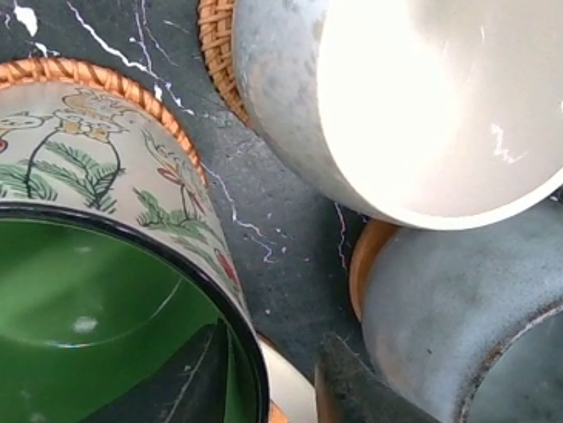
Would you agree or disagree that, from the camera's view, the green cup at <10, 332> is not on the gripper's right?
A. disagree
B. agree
B.

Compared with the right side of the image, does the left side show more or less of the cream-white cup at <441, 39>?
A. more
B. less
B.

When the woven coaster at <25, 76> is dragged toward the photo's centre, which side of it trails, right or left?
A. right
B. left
B.

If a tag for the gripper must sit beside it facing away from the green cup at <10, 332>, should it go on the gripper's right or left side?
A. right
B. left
A.

